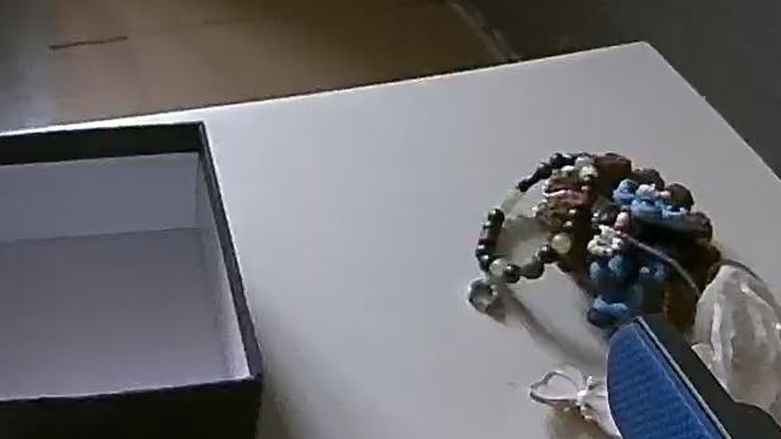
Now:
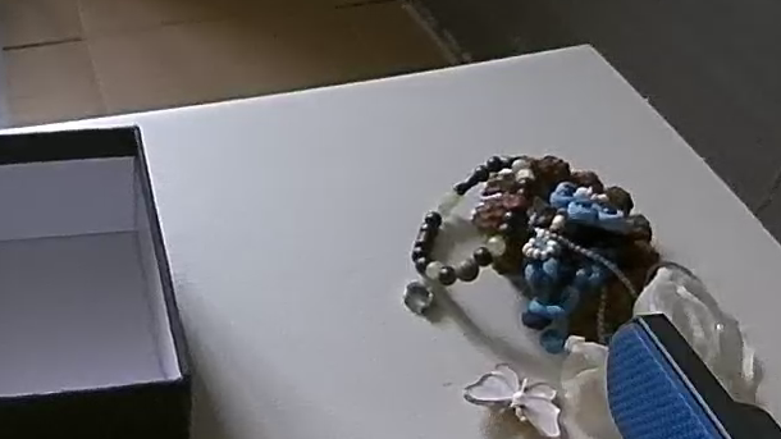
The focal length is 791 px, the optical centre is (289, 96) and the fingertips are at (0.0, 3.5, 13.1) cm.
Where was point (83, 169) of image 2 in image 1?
[147, 165]
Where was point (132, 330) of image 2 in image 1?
[198, 329]
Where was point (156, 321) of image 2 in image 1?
[223, 320]
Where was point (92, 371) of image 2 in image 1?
[158, 370]
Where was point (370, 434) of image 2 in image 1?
[436, 433]
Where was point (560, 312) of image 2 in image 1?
[624, 310]
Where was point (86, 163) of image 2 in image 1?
[149, 159]
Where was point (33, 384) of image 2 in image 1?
[98, 384]
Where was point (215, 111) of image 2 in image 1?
[270, 109]
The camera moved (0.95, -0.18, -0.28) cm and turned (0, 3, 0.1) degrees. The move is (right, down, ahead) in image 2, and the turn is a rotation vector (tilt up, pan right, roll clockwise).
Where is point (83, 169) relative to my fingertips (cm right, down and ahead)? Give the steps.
In image 1: (147, 165)
Lens distortion: too large to triangulate
Estimated depth ≈ 29.4 cm
Right of the camera ≈ -7.8 cm
Down from the camera ≈ 2.8 cm
From the fingertips = (right, down, depth) − fingertips = (-7.8, 2.8, 29.4) − (0.0, 3.5, 13.1) = (-7.8, -0.7, 16.3) cm
Is that point where the fingertips would close? no
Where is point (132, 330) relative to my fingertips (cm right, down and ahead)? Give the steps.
In image 1: (198, 329)
Lens distortion: too large to triangulate
Estimated depth ≈ 28.4 cm
Right of the camera ≈ -5.9 cm
Down from the camera ≈ 8.8 cm
From the fingertips = (right, down, depth) − fingertips = (-5.9, 8.8, 28.4) − (0.0, 3.5, 13.1) = (-5.9, 5.3, 15.3) cm
Is that point where the fingertips would close? no
